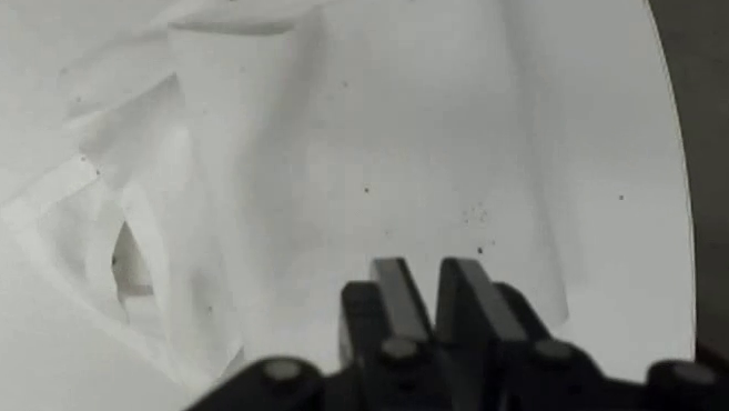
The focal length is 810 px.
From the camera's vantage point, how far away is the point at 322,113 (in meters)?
0.328

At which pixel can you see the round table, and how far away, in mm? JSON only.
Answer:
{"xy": [624, 271], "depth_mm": 377}

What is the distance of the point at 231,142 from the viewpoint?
0.312 meters

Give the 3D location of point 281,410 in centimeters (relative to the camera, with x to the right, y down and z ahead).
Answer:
(-1.2, 2.9, 11.3)

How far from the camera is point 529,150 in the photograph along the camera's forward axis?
35.5 cm

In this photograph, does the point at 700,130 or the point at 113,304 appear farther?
the point at 700,130

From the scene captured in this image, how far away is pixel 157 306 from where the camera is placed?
13.57 inches

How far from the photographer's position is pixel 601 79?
363mm

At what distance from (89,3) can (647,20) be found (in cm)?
23.4

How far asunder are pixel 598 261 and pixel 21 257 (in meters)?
0.253

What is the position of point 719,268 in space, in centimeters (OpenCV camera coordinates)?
(49.5, 9.0, 120.7)

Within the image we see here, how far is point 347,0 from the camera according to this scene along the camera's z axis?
1.091 feet

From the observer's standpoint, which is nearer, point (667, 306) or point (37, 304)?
point (37, 304)

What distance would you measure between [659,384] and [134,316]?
0.863 feet

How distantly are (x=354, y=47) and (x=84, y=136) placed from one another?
0.377ft

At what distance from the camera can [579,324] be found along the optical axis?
0.377 m

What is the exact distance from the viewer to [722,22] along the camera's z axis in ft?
3.843

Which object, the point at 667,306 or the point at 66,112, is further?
the point at 667,306
